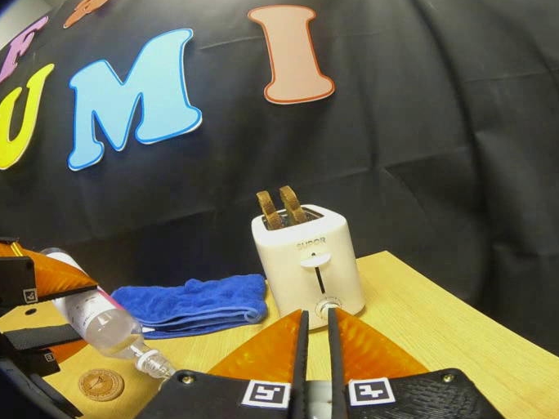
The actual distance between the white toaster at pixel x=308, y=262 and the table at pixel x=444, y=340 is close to 7.7 inches.
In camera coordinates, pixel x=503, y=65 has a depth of 10.7 inches.
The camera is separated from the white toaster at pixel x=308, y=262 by 11.9 inches.
